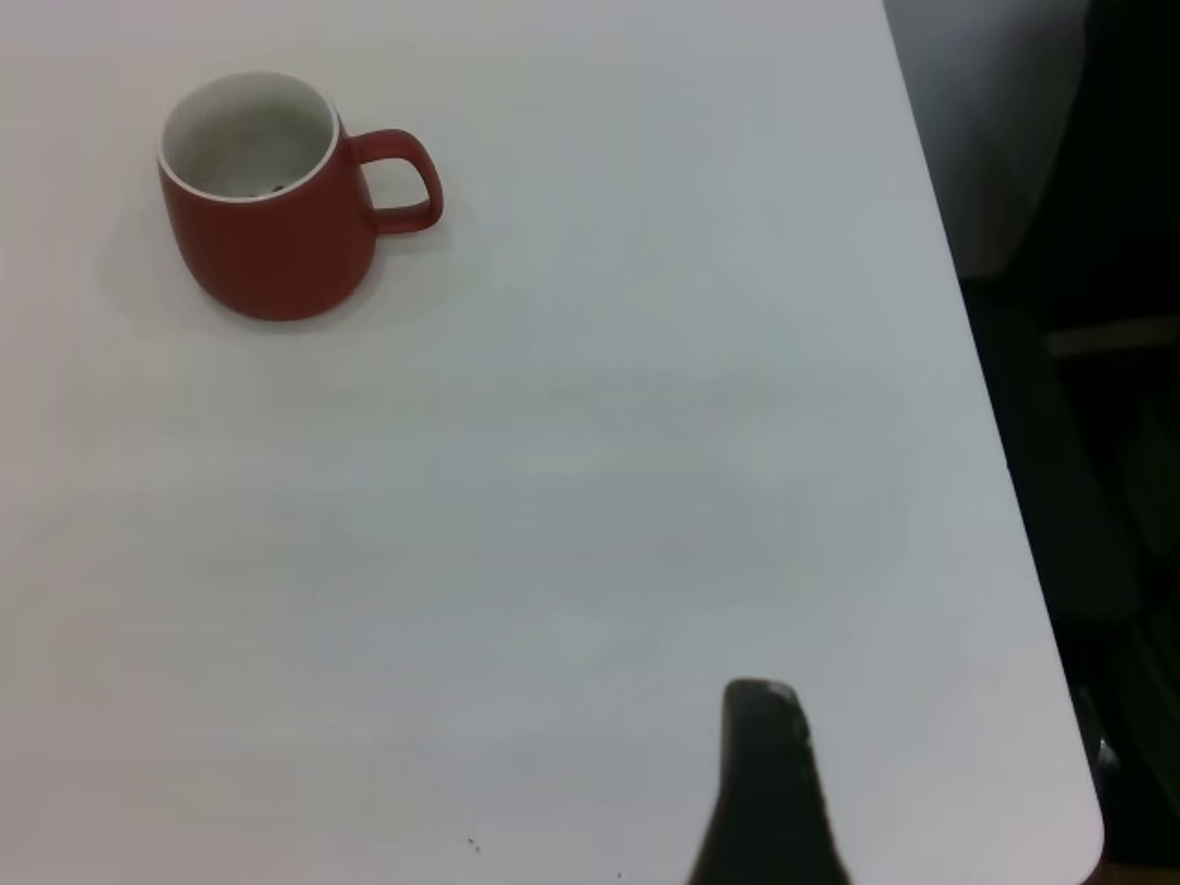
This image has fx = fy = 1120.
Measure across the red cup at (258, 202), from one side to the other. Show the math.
Real size ≈ 10.3 cm
Edge pixels: (186, 264), (344, 131)
Size in pixels = √((344 - 186)² + (264 - 131)²) = 207 px
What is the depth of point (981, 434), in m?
0.544
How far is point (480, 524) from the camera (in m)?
0.512
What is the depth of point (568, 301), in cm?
57.4
